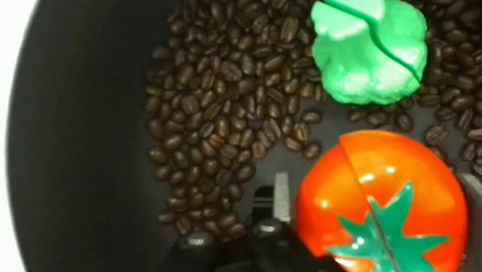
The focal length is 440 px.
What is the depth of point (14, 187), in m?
0.150
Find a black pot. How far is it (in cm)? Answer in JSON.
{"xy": [86, 195], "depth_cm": 19.2}
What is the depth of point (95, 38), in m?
0.173
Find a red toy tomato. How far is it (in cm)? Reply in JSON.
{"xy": [381, 201], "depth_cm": 13.8}
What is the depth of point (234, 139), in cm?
24.2
